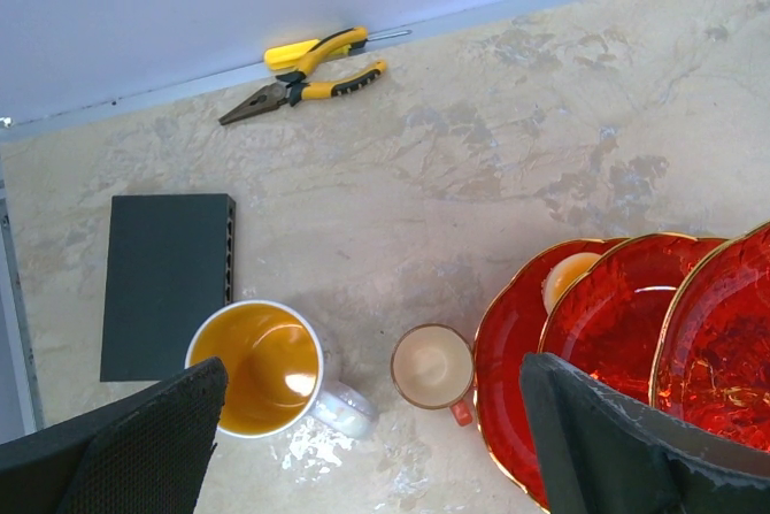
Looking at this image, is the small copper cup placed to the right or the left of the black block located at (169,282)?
right
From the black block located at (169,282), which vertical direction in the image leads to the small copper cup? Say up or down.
down
